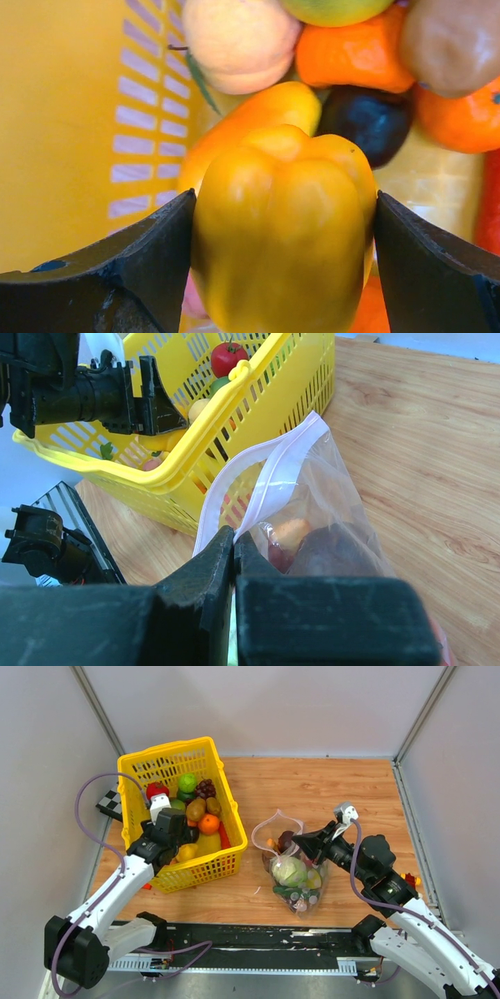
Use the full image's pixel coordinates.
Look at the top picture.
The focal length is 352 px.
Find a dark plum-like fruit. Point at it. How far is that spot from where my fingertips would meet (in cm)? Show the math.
Where the fingertips would meet: pixel (286, 200), depth ≈ 14.9 cm
Dark plum-like fruit: pixel (369, 120), depth ≈ 21.9 cm
Ahead = object depth − fingertip depth = 21.9 − 14.9 = 7.0 cm
Right of the fingertips ≈ 5.1 cm
Down from the fingertips ≈ -4.2 cm
Total distance = √(ahead² + right² + down²) = √(7.0² + 5.1² + (-4.2)²) = 9.6 cm
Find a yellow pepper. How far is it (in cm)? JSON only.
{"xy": [284, 229], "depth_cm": 11.2}
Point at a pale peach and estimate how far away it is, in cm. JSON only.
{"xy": [239, 29], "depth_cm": 20.4}
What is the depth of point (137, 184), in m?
0.194
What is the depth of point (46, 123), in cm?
12.8
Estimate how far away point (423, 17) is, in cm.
17.2
